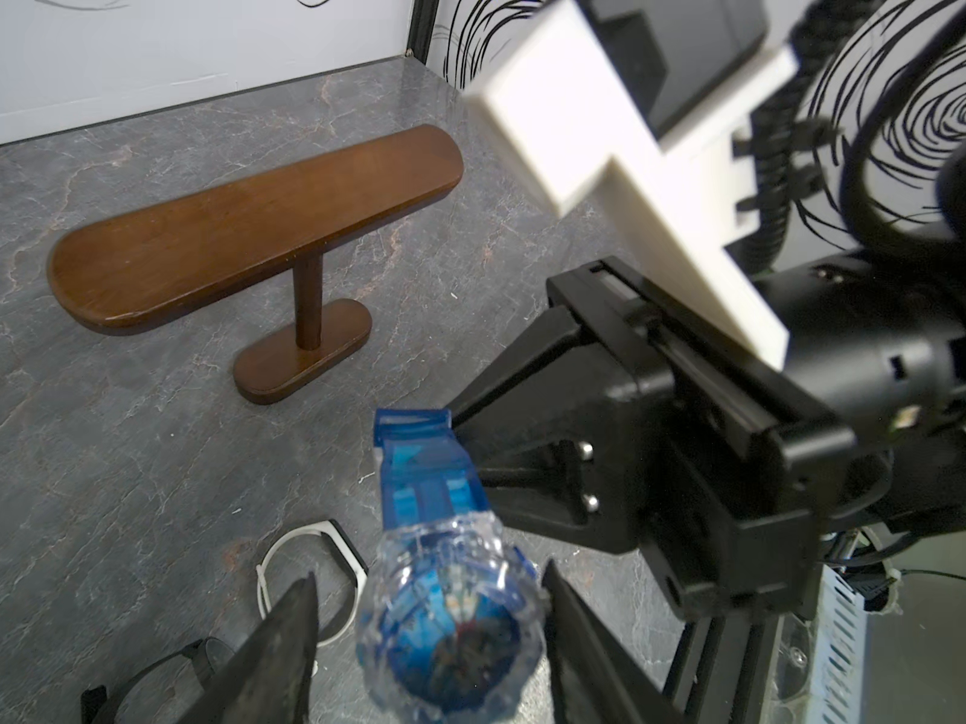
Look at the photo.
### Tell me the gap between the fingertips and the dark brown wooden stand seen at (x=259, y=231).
Estimated at 182 mm.

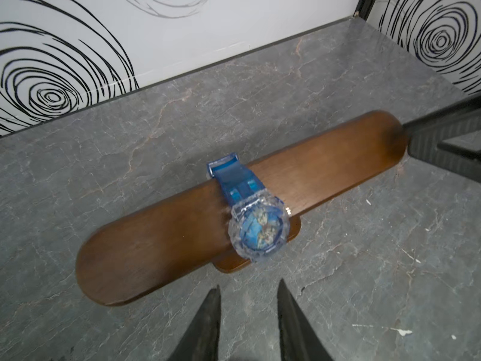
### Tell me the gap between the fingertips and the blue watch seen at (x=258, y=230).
Estimated at 33 mm.

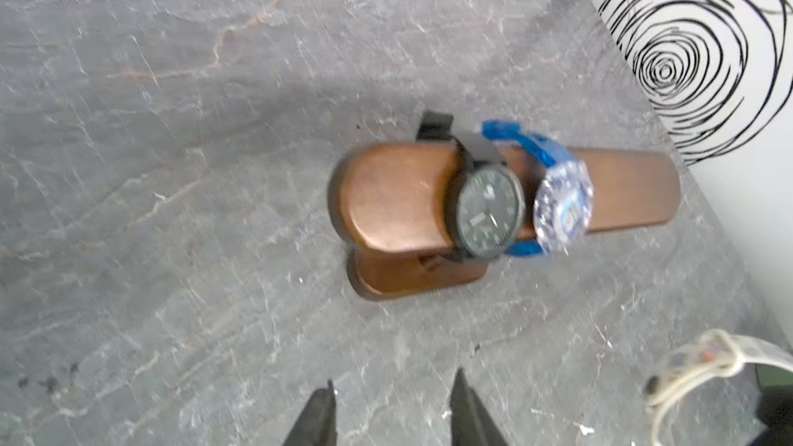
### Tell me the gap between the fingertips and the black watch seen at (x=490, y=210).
Estimated at 109 mm.

